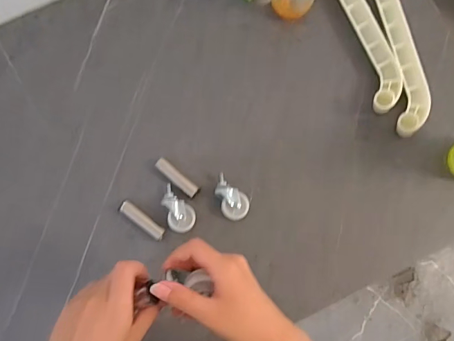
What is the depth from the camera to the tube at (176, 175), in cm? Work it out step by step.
Edge pixels: (156, 161), (196, 194)
Actual size across the line of sight ≈ 7.6 cm
Size in the image = √((196 − 156)² + (194 − 161)²) = 52 px
Focal length ≈ 390 px
Depth = focal length × actual size ÷ size in the image = 390 × 7.6 ÷ 52 = 57.0 cm
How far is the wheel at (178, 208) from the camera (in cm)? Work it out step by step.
Edge pixels: (162, 198), (191, 229)
Actual size across the line of sight ≈ 6.2 cm
Size in the image = √((191 − 162)² + (229 − 198)²) = 42 px
Depth = focal length × actual size ÷ size in the image = 390 × 6.2 ÷ 42 = 57.6 cm
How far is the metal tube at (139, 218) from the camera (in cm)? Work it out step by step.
Edge pixels: (121, 204), (162, 237)
Actual size across the line of sight ≈ 7.7 cm
Size in the image = √((162 − 121)² + (237 − 204)²) = 53 px
Depth = focal length × actual size ÷ size in the image = 390 × 7.7 ÷ 53 = 56.7 cm
